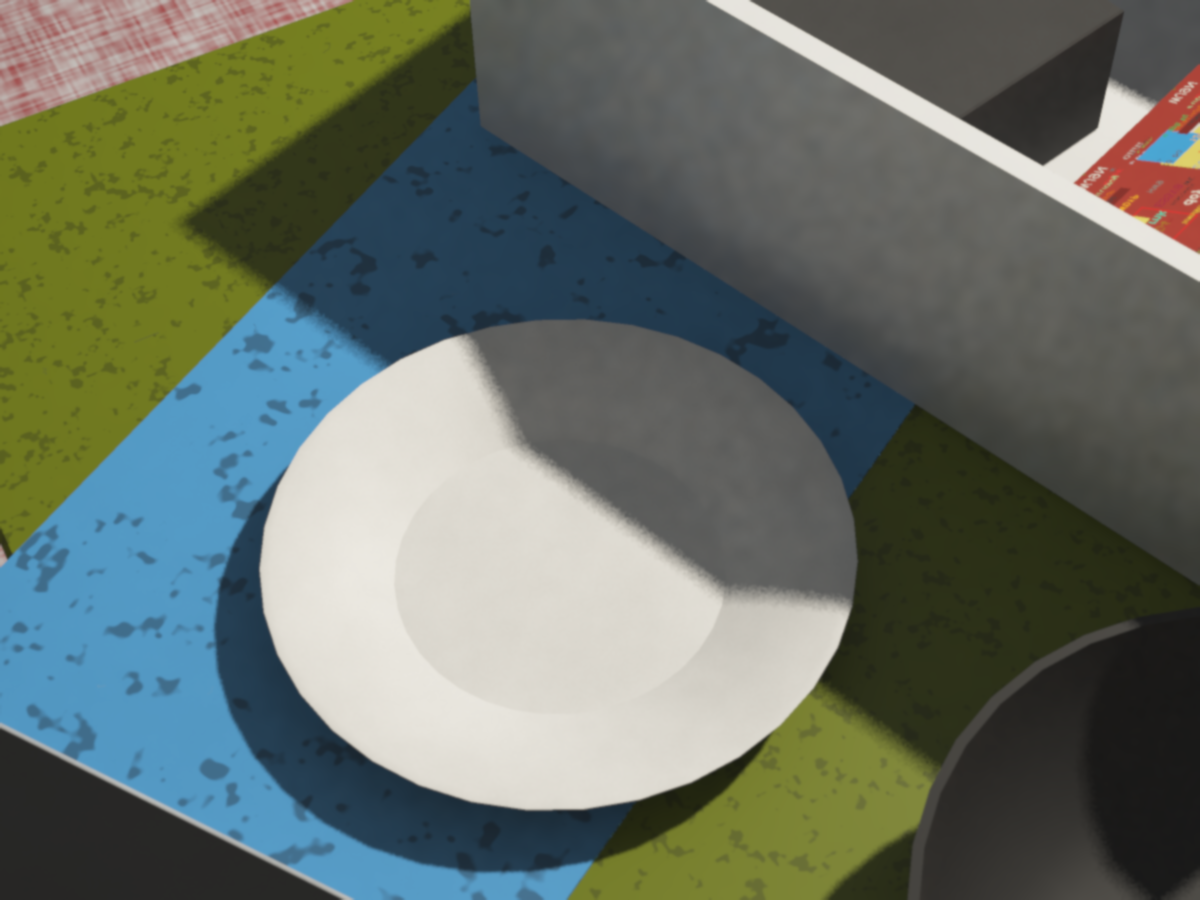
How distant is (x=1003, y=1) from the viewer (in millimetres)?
746

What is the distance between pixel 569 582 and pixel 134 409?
0.165 metres

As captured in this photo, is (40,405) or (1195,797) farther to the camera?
(40,405)

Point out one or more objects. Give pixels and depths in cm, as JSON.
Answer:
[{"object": "plate", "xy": [558, 564], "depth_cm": 67.3}]

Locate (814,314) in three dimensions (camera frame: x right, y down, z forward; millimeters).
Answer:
(72, -46, 723)

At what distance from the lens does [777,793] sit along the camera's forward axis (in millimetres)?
628

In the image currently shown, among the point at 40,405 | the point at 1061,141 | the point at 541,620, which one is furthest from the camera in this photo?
the point at 1061,141

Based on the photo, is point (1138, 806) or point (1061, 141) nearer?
point (1138, 806)

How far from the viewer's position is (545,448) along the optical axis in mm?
701

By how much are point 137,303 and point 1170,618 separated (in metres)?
0.367

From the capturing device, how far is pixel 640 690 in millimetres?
644

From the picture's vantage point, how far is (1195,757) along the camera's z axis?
0.614m

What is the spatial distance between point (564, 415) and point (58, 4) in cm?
137.1

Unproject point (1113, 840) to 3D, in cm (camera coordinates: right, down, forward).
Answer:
(14.5, 11.0, 60.7)

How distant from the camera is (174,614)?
66.9cm

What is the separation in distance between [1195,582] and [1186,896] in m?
0.109

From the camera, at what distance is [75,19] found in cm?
191.8

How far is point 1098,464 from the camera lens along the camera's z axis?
2.184ft
